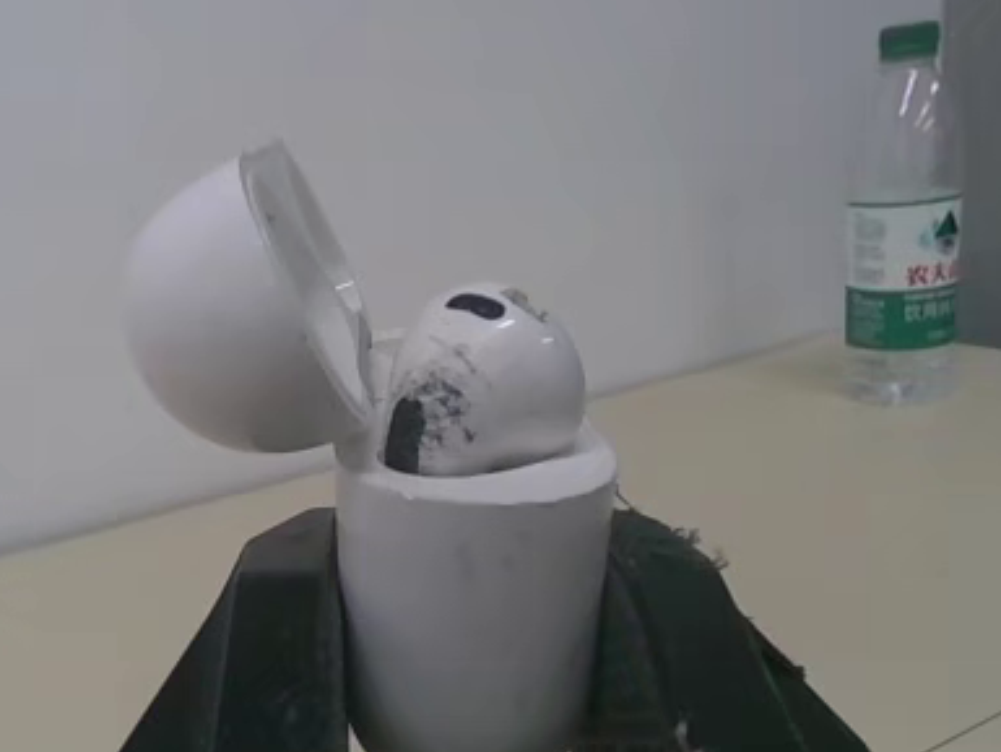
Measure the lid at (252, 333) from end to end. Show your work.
True size ≈ 1.9 cm
Edges: (182, 193), (309, 447)
Apparent size = √((309 − 182)² + (447 − 193)²) = 284 px
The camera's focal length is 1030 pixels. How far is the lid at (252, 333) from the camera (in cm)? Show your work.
Distance from the camera = focal length × true size ÷ apparent size = 1030 × 1.9 ÷ 284 = 6.9 cm
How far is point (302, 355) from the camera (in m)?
0.07
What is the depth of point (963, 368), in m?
0.68
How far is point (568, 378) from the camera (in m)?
0.07
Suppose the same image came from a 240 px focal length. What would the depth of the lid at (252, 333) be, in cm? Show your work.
Distance from the camera = focal length × true size ÷ apparent size = 240 × 1.9 ÷ 284 = 1.6 cm
